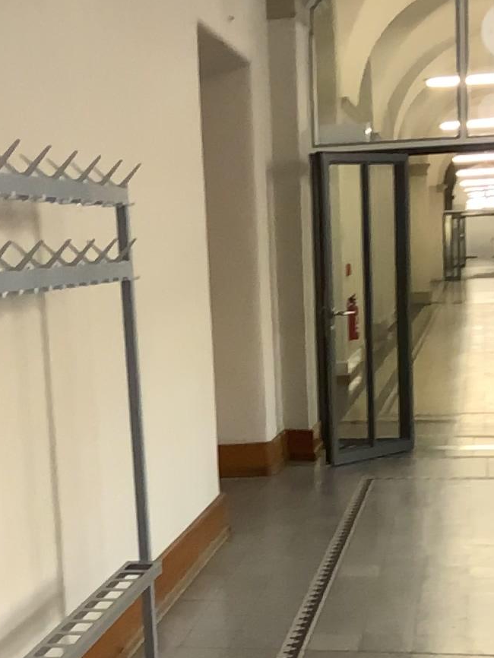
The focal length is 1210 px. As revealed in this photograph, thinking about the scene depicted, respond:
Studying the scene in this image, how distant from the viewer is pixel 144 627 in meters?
4.56

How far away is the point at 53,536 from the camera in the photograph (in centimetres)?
392

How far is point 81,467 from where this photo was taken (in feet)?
13.8

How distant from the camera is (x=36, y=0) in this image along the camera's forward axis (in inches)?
160

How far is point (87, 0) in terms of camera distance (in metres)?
4.55

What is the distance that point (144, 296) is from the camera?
501cm

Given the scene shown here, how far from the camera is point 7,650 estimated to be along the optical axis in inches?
139

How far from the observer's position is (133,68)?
493 centimetres

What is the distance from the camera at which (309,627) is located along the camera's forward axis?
15.4ft
